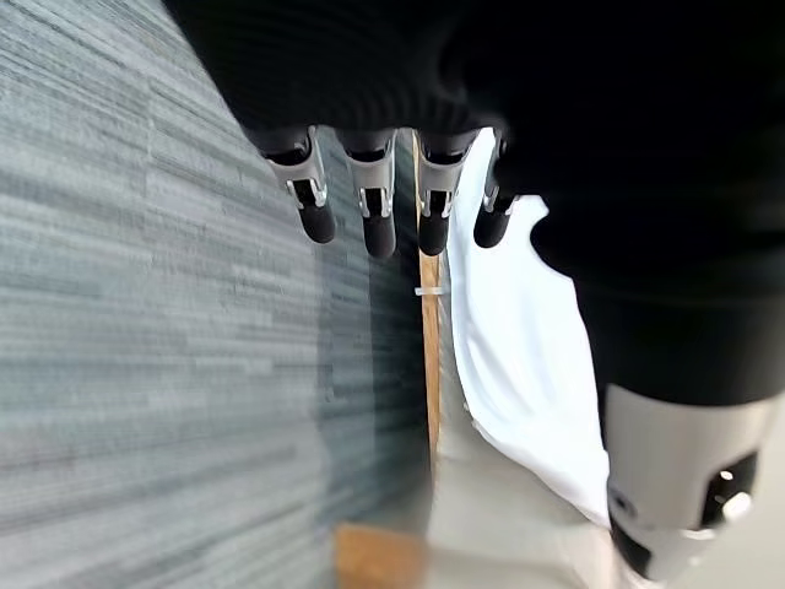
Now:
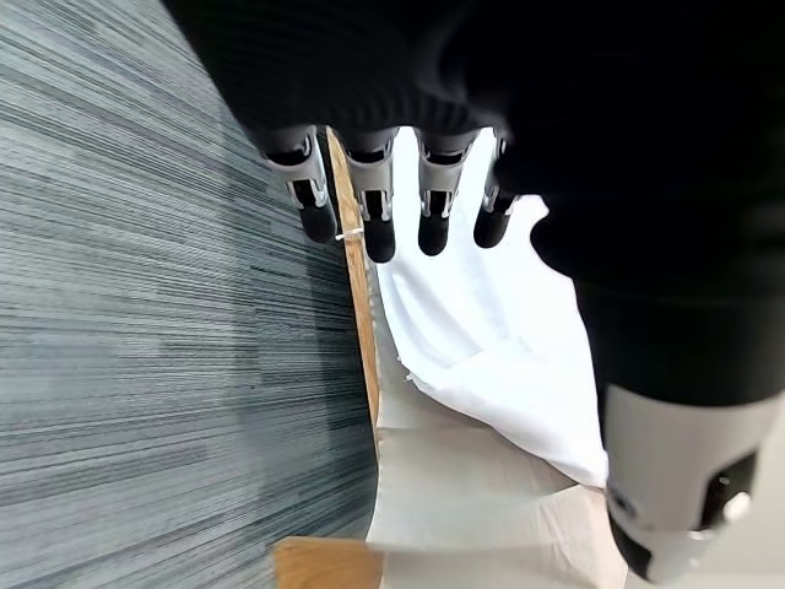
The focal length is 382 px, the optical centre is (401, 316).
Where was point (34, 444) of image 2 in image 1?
[194, 445]
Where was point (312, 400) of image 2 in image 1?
[365, 410]
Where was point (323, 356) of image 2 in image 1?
[375, 371]
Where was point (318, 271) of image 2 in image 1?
[376, 296]
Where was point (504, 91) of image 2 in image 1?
on the gripper
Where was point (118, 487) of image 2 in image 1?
[241, 479]
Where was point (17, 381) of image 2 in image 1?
[186, 396]
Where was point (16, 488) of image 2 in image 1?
[181, 479]
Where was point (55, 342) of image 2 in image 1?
[209, 365]
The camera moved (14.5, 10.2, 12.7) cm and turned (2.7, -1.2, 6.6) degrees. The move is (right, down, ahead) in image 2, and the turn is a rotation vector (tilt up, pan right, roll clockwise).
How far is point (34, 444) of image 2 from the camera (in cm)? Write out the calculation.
Match in image 1: (194, 445)
Lens distortion: small
Without the rotation = (194, 445) rotated by (-2.7, 1.2, -6.6) degrees = (218, 487)
Disparity in x = 218 - 34 = 184 px
Pixels from centre = 218 - 401 = -183 px
Depth = (focal length * move right - pixels from centre * move ahead) / disparity = (382 * 14.5 - (-183) * 12.7) / 184 = (5539 - (-2324.1)) / 184 = 7863.1 / 184 = 42.7 cm
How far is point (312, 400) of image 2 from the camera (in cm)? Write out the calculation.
Match in image 1: (365, 410)
Lens distortion: small
Without the rotation = (365, 410) rotated by (-2.7, 1.2, -6.6) degrees = (385, 432)
Disparity in x = 385 - 312 = 73 px
Pixels from centre = 385 - 401 = -16 px
Depth = (focal length * move right - pixels from centre * move ahead) / disparity = (382 * 14.5 - (-16) * 12.7) / 73 = (5539 - (-203.2)) / 73 = 5742.2 / 73 = 78.7 cm
